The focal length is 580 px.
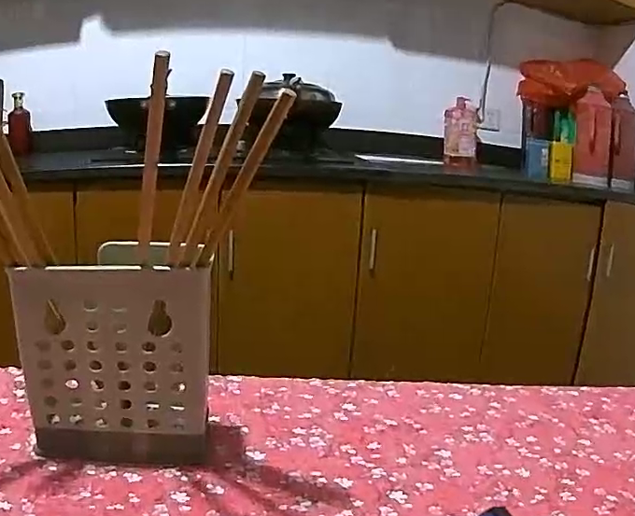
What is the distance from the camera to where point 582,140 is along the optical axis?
1.867 meters

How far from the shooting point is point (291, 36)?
6.408 ft

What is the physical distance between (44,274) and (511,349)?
1.619m

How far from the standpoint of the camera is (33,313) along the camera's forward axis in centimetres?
33.4

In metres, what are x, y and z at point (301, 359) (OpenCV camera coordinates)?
(-0.045, 0.286, 1.603)

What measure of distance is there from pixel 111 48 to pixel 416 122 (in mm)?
1120

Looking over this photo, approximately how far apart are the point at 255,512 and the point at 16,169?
0.837ft

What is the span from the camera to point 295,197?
1.501 meters

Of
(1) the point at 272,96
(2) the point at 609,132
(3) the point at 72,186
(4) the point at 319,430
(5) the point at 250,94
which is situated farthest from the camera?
(2) the point at 609,132

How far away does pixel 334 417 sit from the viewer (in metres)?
0.463

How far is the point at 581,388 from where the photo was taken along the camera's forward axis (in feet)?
1.868

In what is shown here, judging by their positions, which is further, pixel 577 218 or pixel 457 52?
pixel 457 52

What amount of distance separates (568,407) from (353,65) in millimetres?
1712

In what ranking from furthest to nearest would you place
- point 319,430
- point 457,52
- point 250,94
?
point 457,52 → point 319,430 → point 250,94

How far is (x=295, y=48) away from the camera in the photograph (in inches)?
77.32

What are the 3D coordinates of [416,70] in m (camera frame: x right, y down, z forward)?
(0.382, -0.707, 2.056)

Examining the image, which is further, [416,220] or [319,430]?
[416,220]

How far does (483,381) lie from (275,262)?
761mm

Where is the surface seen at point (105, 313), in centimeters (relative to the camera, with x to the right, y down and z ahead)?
(-13.2, 3.3, 34.0)

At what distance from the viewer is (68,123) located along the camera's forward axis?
6.108ft

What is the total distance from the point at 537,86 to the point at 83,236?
1679 millimetres

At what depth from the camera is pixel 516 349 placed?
1.724 metres

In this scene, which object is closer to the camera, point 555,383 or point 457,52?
point 555,383
